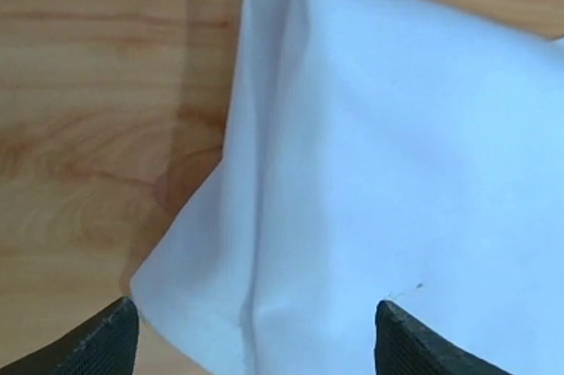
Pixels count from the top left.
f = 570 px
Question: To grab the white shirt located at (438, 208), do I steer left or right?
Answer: right

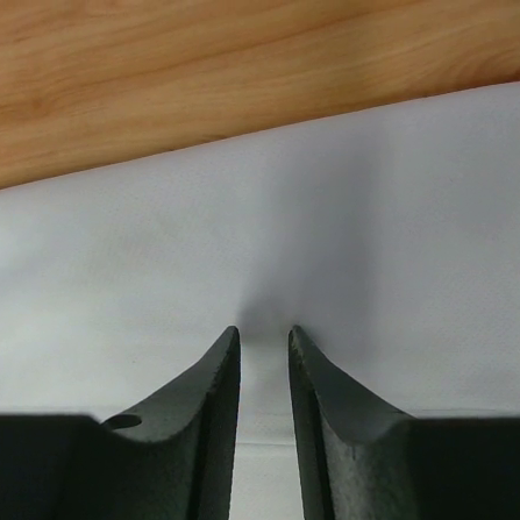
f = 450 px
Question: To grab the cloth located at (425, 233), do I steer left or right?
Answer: right

